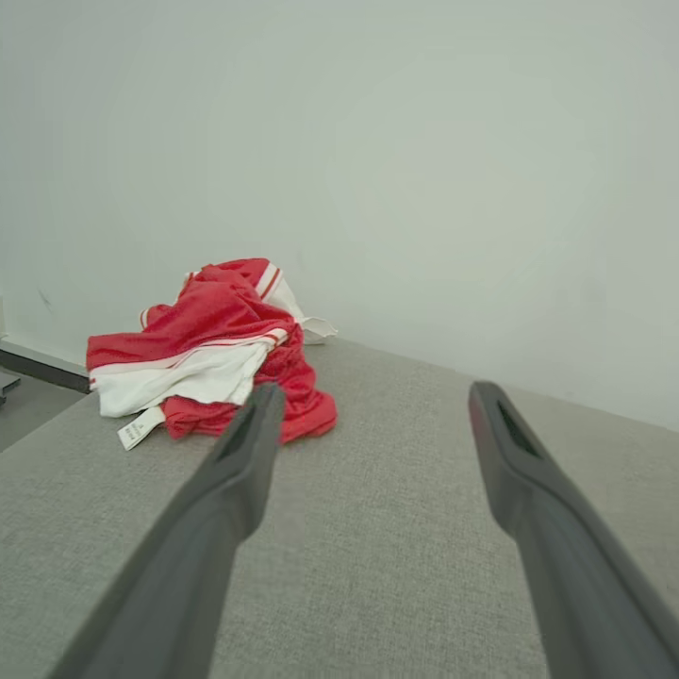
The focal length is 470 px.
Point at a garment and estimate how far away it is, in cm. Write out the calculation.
Position in the image: (216, 345)
Endpoints: (88, 350), (302, 350)
Span in pixels = 302 - 88 = 214 px
Real span ≈ 16.1 cm
Distance from the camera = focal length · real span / span in pixels = 470 · 16.1 / 214 = 35.4 cm
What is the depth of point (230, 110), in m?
0.62
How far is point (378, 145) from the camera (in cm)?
60.0
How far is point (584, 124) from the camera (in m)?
0.55
